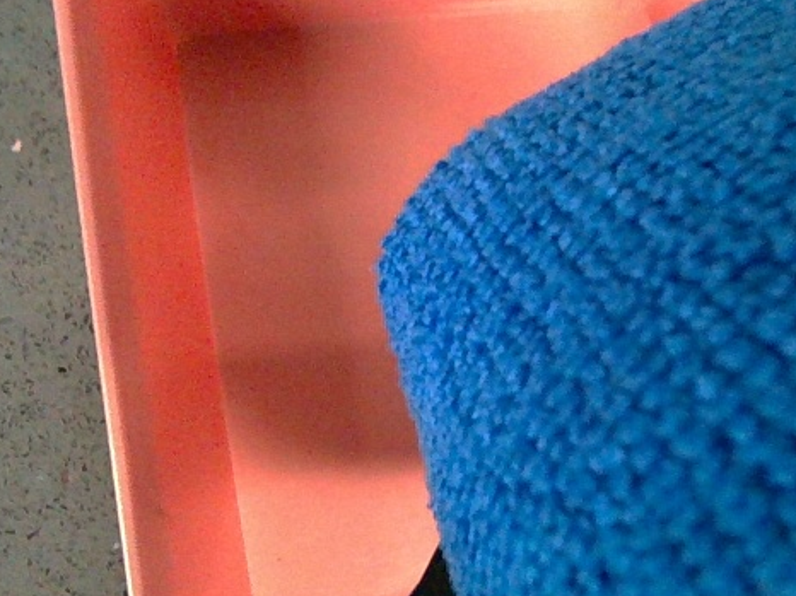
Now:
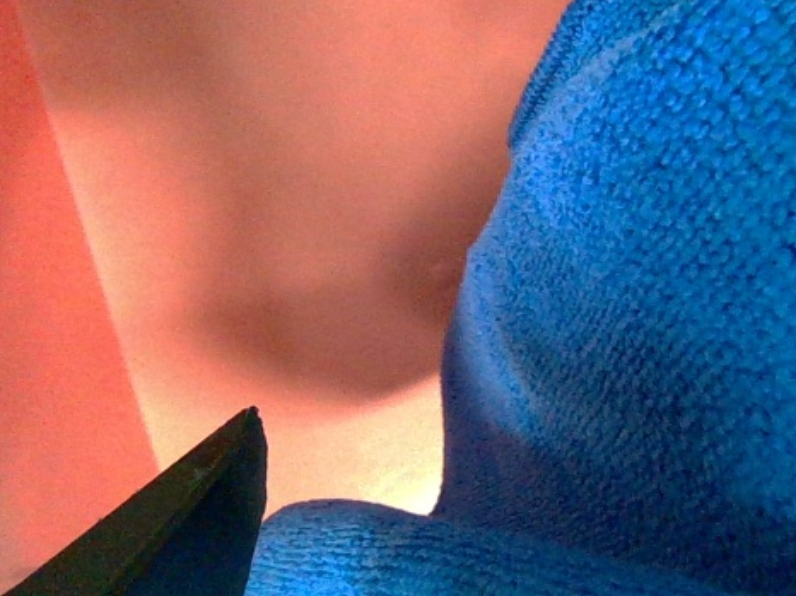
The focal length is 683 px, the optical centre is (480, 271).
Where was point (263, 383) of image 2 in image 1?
[328, 431]
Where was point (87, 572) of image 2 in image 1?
on the gripper
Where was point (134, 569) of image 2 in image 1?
on the gripper
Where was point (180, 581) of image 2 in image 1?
on the gripper
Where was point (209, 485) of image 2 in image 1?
on the gripper
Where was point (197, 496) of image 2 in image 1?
on the gripper
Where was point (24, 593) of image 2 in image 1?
on the gripper
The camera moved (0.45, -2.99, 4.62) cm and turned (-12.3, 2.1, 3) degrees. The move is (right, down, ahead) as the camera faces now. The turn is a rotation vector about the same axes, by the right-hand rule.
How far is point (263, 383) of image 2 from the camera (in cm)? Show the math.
Match in image 1: (328, 431)
Lens distortion: small
With the camera's turn undone = (328, 431) rotated by (12.3, -2.1, -3) degrees = (311, 290)
Shift in y = 290 − 383 = -93 px
Pixels from centre = 290 − 271 = 19 px
Depth = (focal length × move down − pixels from centre × move ahead) ÷ shift = (683 × (-2.99) − 19 × 4.62) ÷ (-93) = (-2042.17 − 87.78) ÷ (-93) = -2129.95 ÷ (-93) = 22.9 cm
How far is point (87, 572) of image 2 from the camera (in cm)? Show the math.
Match in image 1: it moves with the camera, so can't triangulate
Depth ≈ 6.6 cm
